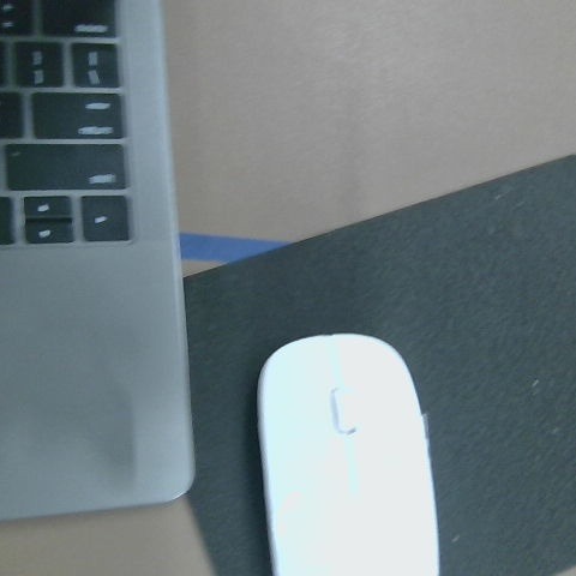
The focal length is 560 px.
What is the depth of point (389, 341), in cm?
22.2
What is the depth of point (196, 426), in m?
0.208
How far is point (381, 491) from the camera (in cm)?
20.7
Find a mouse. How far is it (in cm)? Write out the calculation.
Pixel: (342, 423)
Endpoints: (261, 465), (429, 450)
Size in pixels = sqrt((429 - 261)^2 + (465 - 450)^2) = 169 px
Real size ≈ 6.5 cm
Distance from the camera = focal length * real size / size in pixels = 560 * 6.5 / 169 = 21.5 cm
